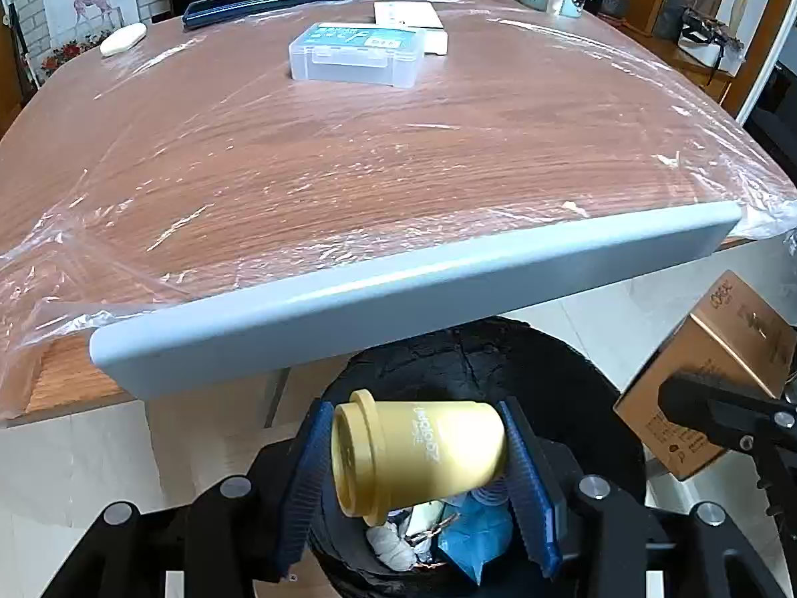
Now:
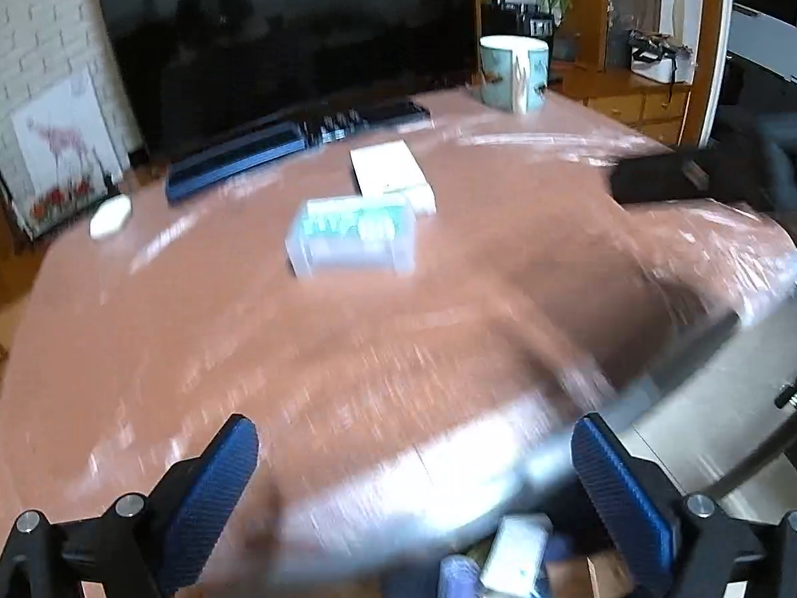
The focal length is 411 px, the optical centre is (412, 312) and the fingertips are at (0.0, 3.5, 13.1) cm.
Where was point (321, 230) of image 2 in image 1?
[327, 35]
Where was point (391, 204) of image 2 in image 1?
[403, 29]
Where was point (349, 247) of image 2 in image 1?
[351, 50]
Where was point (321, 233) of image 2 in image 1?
[327, 38]
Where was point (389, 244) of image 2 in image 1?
[392, 54]
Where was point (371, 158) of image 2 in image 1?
[394, 6]
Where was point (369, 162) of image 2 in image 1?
[391, 8]
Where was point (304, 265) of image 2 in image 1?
[302, 66]
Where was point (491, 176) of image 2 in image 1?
[509, 47]
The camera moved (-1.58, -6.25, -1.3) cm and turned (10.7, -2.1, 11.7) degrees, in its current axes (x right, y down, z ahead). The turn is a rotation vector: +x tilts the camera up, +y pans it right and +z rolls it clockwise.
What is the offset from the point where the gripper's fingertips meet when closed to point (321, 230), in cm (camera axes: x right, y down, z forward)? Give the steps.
Match in image 1: (327, 35)
Lens distortion: too large to triangulate
Depth by eye ≈ 25.2 cm
Right of the camera ≈ -5.8 cm
Down from the camera ≈ -5.2 cm
Offset = (right, down, depth) - fingertips = (-5.8, -5.2, 25.2) - (0.0, 3.5, 13.1) = (-5.8, -8.7, 12.1) cm
Would closing now pinch that exact spot? no
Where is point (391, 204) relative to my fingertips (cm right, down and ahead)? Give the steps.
Match in image 1: (403, 29)
Lens distortion: too large to triangulate
Depth by eye ≈ 26.5 cm
Right of the camera = (x - centre x) × depth / focal length = (391 - 412) × 26.5 / 411 = -1.4 cm
Down from the camera = (y - centre y) × depth / focal length = (204 - 312) × 26.5 / 411 = -7.0 cm
Offset = (right, down, depth) - fingertips = (-1.4, -7.0, 26.5) - (0.0, 3.5, 13.1) = (-1.4, -10.5, 13.4) cm
Would closing now pinch that exact spot? no
